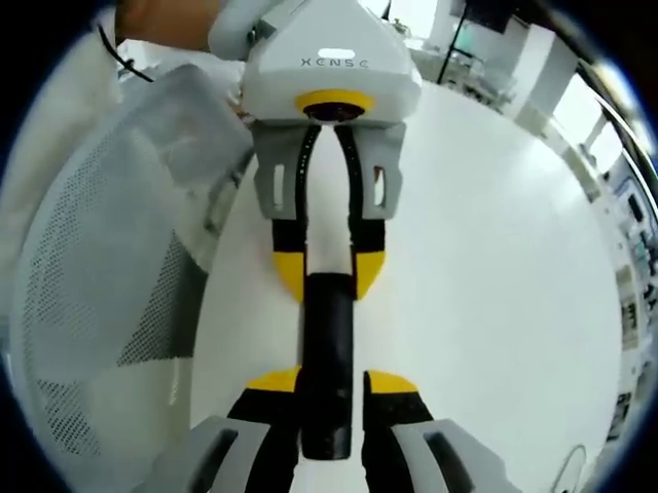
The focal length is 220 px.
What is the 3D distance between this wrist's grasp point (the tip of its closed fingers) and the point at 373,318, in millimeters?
54

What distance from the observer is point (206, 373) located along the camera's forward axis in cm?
14.4

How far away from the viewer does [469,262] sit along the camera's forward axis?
0.662ft

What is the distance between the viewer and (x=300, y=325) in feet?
0.55

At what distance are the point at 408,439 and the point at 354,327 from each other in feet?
0.40

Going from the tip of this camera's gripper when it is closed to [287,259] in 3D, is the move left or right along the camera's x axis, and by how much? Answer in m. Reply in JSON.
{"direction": "left", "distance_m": 0.039}

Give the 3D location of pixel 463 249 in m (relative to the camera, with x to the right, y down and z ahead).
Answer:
(0.147, -0.014, 0.208)

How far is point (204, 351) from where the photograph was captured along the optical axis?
5.92 inches

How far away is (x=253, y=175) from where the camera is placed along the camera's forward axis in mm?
226

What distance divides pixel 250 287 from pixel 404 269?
0.455 feet

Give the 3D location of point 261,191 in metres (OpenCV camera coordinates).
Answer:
(-0.042, -0.043, 0.124)

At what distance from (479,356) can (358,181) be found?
199 millimetres

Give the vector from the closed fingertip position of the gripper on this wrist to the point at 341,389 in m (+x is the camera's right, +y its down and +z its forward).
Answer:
(-0.003, 0.031, 0.001)

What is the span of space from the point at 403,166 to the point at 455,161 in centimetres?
10.8

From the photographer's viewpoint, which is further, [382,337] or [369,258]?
[382,337]

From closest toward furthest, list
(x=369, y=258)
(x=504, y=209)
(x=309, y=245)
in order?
1. (x=369, y=258)
2. (x=309, y=245)
3. (x=504, y=209)

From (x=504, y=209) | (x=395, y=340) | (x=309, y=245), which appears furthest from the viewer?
(x=504, y=209)

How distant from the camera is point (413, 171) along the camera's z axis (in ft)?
0.81

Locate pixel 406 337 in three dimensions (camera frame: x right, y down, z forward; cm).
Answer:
(6.6, 6.5, 17.0)

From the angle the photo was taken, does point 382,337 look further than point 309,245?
No

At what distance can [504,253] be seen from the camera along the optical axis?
0.695 feet

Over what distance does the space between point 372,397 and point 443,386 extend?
0.13 meters

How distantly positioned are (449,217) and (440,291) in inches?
3.69

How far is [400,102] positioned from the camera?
61mm

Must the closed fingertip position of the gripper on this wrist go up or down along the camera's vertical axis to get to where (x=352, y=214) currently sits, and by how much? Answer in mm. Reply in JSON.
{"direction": "up", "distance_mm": 86}

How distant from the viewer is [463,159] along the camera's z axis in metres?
0.28

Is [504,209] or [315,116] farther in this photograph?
[504,209]
